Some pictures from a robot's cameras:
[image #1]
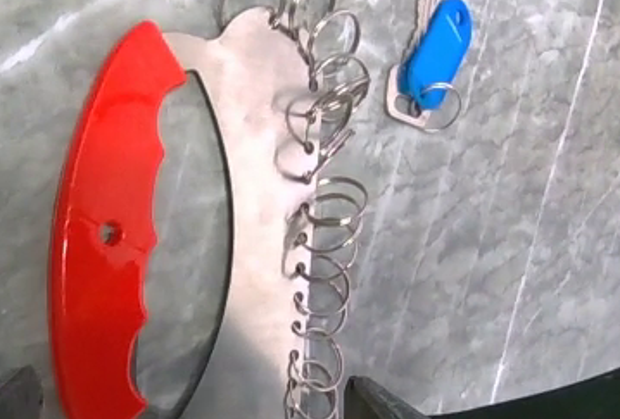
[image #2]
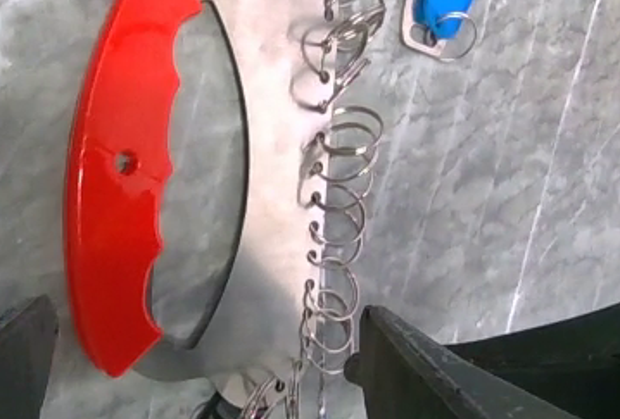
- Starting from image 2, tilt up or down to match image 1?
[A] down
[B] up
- B
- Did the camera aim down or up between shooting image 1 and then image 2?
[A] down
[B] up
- A
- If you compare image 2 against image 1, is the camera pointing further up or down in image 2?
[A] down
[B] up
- A
